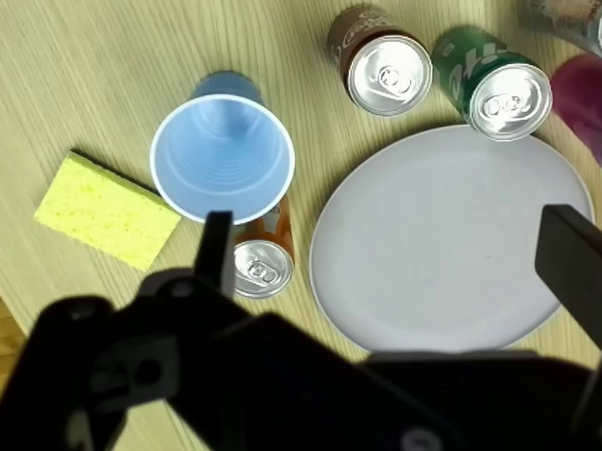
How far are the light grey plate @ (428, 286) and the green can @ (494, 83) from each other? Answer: 25.5 centimeters
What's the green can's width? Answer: 5.3 centimeters
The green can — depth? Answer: 36.2 centimeters
